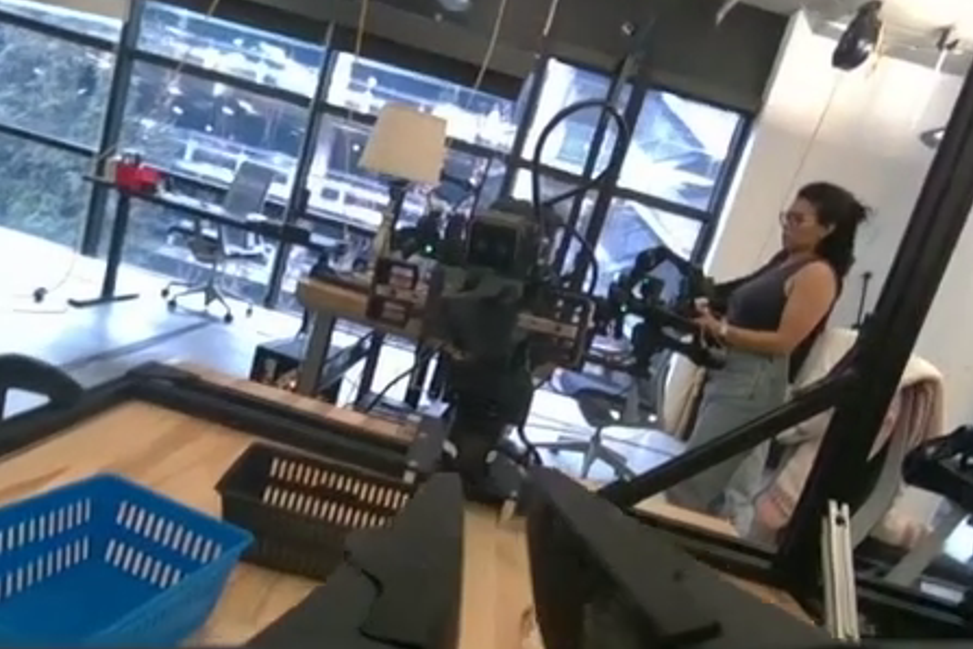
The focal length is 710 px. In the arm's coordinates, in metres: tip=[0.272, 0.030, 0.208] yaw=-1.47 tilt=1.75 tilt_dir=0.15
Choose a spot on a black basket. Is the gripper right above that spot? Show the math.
Black basket: at (279, 510)
Going straight down, the gripper lands: below the image
Error right in the image ≈ -0.078 m
Error up in the image ≈ 0.352 m
Image right, in the arm's axes = (cos(yaw), sin(yaw)) = (cos(-1.47), sin(-1.47)) = (0.101, -0.995)
Image up, in the arm's axes = (-sin(yaw), cos(yaw)) = (0.995, 0.101)
Move = error right × image right + error up × image up = -0.078 × (0.101, -0.995) + 0.352 × (0.995, 0.101) = (0.342, 0.113) m
New position = tip + move = (0.272, 0.030) + (0.342, 0.113) = (0.614, 0.143) m
Distance to move = √(0.342² + 0.113²) = 0.360 m
Lined up (within 0.02 m)? 0.360 ≥ 0.02, so no
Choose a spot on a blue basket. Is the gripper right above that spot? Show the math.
Blue basket: at (90, 567)
Going straight down, the gripper lands: below the image
Error right in the image ≈ -0.175 m
Error up in the image ≈ 0.300 m
Image right, in the arm's axes = (cos(yaw), sin(yaw)) = (cos(-1.47), sin(-1.47)) = (0.101, -0.995)
Image up, in the arm's axes = (-sin(yaw), cos(yaw)) = (0.995, 0.101)
Move = error right × image right + error up × image up = -0.175 × (0.101, -0.995) + 0.300 × (0.995, 0.101) = (0.281, 0.204) m
New position = tip + move = (0.272, 0.030) + (0.281, 0.204) = (0.553, 0.234) m
Distance to move = √(0.281² + 0.204²) = 0.347 m
Lined up (within 0.02 m)? 0.347 ≥ 0.02, so no
